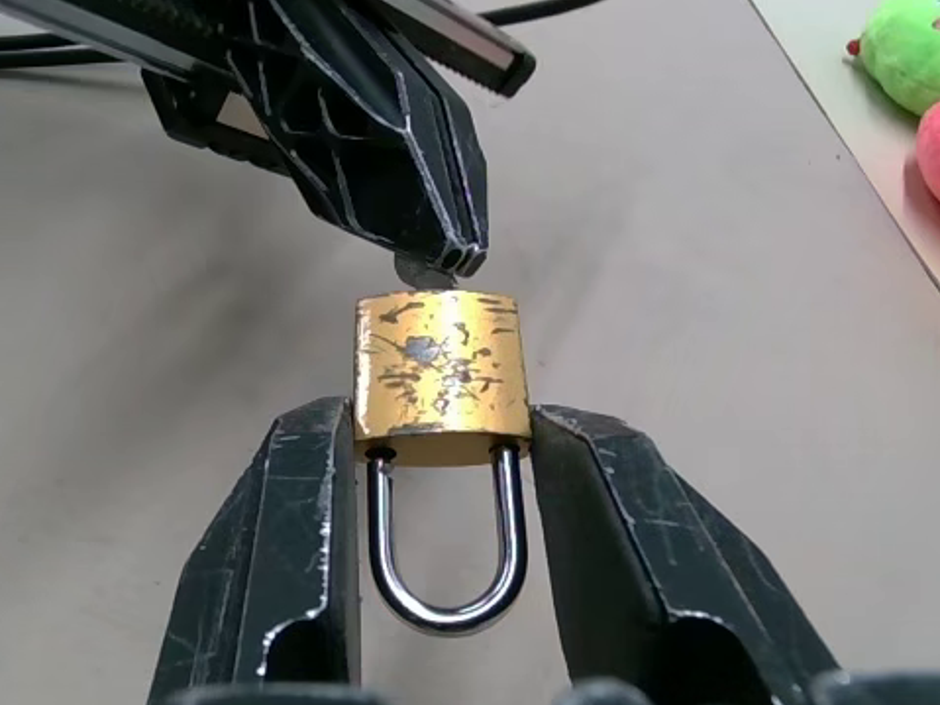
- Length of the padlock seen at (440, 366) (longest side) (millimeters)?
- I make the padlock seen at (440, 366) about 47 mm.
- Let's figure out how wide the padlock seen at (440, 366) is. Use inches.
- My estimate is 0.8 in.
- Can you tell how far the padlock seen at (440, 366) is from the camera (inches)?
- I'd say 4.0 in.
